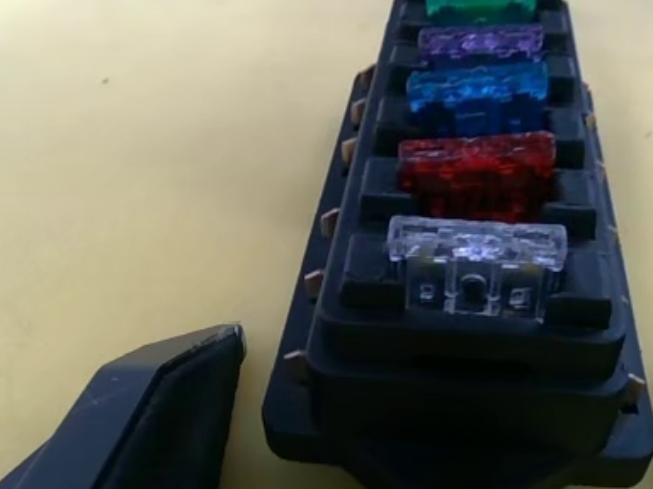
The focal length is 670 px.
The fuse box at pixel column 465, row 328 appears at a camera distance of 7.4 centimeters.
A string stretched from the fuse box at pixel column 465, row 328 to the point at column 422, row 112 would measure 4.5 centimeters.
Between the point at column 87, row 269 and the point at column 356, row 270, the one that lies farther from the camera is the point at column 87, row 269.
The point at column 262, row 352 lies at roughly 10.7 centimeters from the camera.
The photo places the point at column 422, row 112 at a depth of 10.7 centimeters.
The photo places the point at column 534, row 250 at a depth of 7.6 centimeters.
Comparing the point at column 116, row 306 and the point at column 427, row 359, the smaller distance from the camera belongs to the point at column 427, row 359.
